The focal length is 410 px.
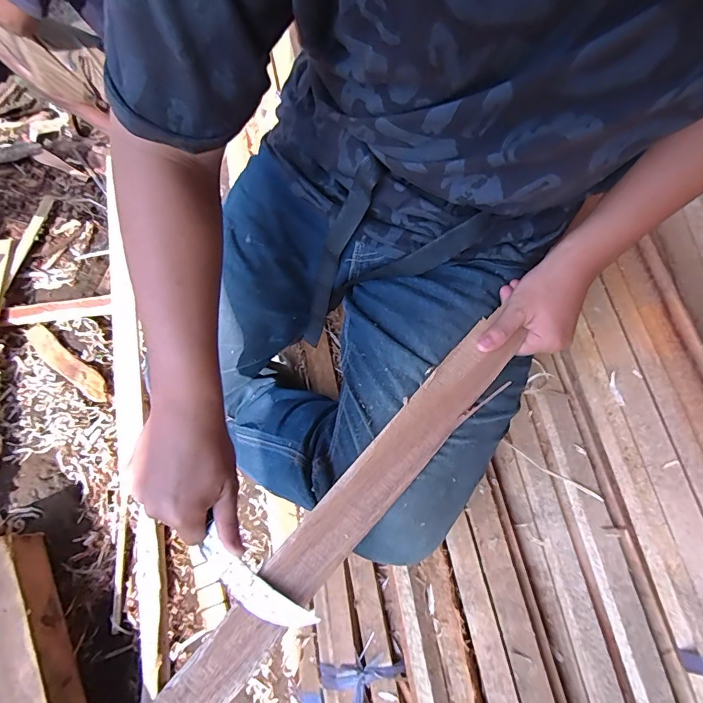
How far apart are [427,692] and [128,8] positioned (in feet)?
2.03

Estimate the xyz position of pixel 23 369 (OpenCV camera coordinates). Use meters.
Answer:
(-0.789, 0.043, 0.998)

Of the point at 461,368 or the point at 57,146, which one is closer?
the point at 461,368

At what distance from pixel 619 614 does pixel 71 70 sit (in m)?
1.49

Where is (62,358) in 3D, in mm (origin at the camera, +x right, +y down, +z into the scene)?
(-704, 18, 1010)

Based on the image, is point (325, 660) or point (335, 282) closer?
point (335, 282)

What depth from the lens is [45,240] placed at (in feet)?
3.72

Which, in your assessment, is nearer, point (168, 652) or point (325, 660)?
point (325, 660)

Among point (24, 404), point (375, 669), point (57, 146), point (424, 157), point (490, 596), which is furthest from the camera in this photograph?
point (57, 146)

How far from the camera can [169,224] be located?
308mm

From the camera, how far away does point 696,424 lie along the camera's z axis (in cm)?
44.3

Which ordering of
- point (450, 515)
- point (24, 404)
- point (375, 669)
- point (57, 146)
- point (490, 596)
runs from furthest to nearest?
point (57, 146) → point (24, 404) → point (375, 669) → point (490, 596) → point (450, 515)

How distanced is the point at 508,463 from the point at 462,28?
0.46 m

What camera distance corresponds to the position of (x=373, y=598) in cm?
54.4

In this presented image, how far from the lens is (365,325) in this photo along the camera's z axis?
0.43 meters

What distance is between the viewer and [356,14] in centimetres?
21.8

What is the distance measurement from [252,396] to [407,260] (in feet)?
1.13

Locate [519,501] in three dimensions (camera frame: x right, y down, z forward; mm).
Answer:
(203, 181, 502)

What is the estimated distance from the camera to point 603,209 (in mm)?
368

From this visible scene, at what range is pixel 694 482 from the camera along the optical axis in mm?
433

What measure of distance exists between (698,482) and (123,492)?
102.0cm

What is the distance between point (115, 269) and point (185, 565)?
740 millimetres

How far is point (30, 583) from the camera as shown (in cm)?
78.4
